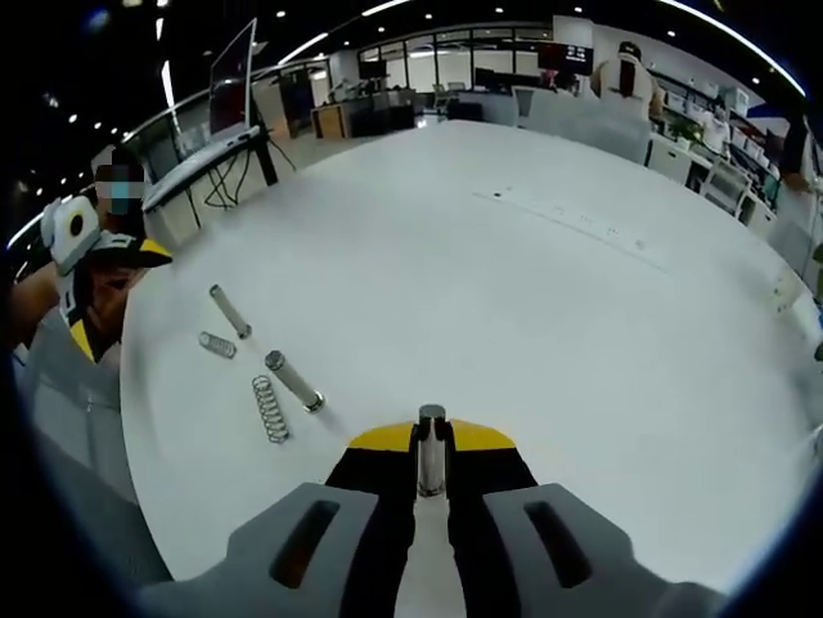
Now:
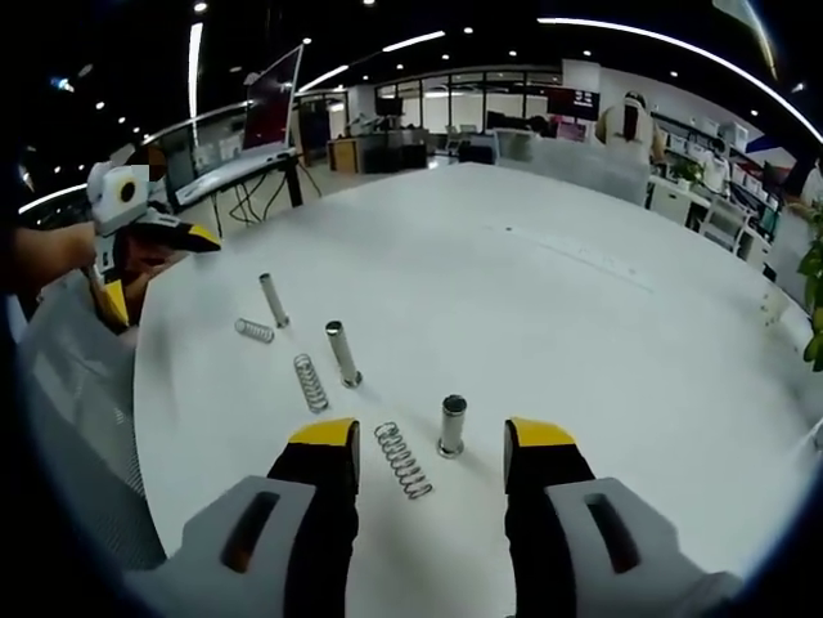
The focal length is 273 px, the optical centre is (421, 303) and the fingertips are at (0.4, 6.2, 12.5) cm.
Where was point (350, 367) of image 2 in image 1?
[307, 392]
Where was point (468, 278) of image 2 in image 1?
[452, 261]
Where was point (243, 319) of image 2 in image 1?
[206, 333]
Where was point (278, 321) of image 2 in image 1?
[239, 332]
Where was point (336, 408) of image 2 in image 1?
[299, 437]
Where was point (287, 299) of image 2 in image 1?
[250, 302]
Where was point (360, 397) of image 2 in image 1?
[323, 422]
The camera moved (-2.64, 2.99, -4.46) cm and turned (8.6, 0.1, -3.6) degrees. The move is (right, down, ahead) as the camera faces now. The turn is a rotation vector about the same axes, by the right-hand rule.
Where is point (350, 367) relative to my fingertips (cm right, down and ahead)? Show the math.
In image 1: (307, 392)
Lens distortion: too large to triangulate
Estimated depth ≈ 19.3 cm
Right of the camera ≈ -5.3 cm
Down from the camera ≈ 4.8 cm
From the fingertips = (right, down, depth) - fingertips = (-5.3, 4.8, 19.3) - (0.4, 6.2, 12.5) = (-5.7, -1.4, 6.8) cm
If I closed now, would that point be between the fingertips? no
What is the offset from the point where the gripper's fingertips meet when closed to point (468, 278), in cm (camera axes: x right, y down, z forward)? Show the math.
In image 1: (452, 261)
Lens distortion: small
With the camera's turn undone = (452, 261) rotated by (-8.6, -0.1, 3.6) degrees = (452, 304)
Parallax in y = 304 - 278 = 26 px
Pixels from centre = 304 - 303 = 1 px
Depth = (focal length × move down - pixels from centre × move ahead) / parallax = (273 × 2.99 - 1 × (-4.46)) / 26 = (816.27 - (-4.46)) / 26 = 820.73 / 26 = 31.6 cm
Right of the camera = (x - centre x) × depth / focal length = (468 - 421) × 31.6 / 273 = 5.4 cm
Down from the camera = (y - centre y) × depth / focal length = (278 - 303) × 31.6 / 273 = -2.9 cm
From the fingertips = (right, down, depth) - fingertips = (5.4, -2.9, 31.6) - (0.4, 6.2, 12.5) = (5.0, -9.1, 19.1) cm
If I closed now, would that point be between the fingertips? no
